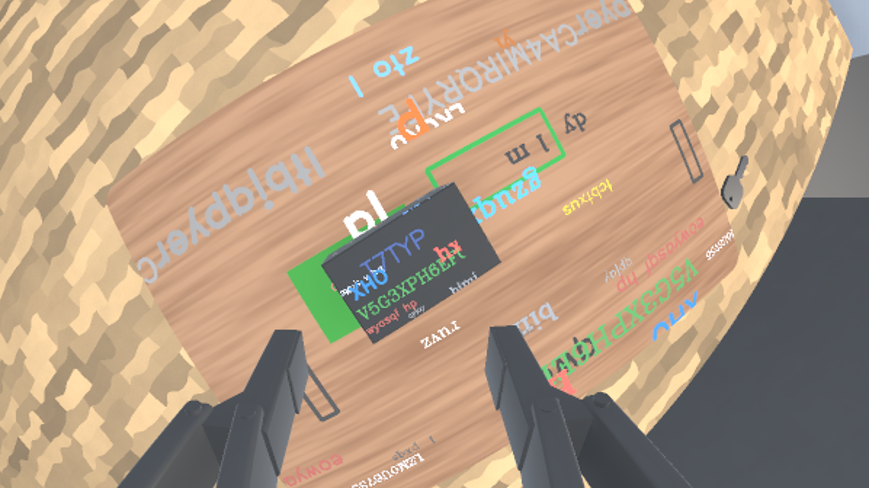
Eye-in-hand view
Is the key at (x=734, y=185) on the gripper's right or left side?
I'm going with right.
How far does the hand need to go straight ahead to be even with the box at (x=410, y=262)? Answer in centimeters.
Looks like 5.6 centimeters.
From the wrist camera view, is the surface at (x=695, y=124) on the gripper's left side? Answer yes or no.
No
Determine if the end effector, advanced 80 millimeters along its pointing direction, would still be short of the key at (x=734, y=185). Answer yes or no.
Yes
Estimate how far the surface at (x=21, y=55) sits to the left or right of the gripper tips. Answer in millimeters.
Around 272 millimeters left.
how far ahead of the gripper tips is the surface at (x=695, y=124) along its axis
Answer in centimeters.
Close to 14.7 centimeters.
